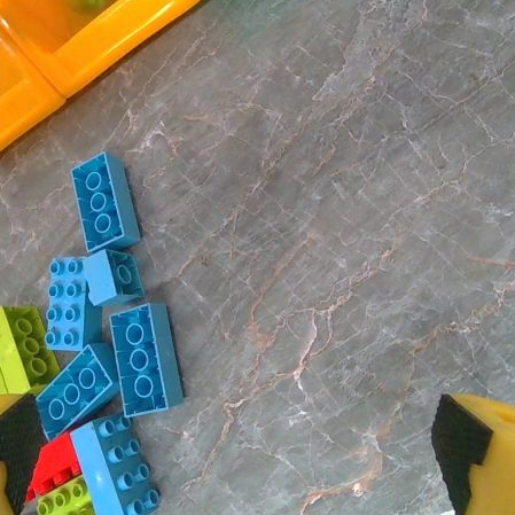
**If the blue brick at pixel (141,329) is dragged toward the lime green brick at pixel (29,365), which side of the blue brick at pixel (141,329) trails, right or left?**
right

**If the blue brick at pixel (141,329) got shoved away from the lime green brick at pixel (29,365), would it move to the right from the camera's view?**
yes

